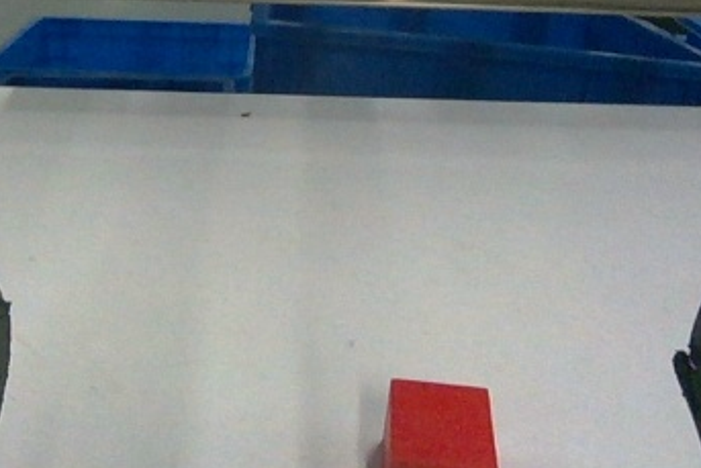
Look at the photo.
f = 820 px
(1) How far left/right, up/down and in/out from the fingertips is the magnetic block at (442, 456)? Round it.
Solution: right: 0.04 meters, down: 0.16 meters and forward: 0.10 meters
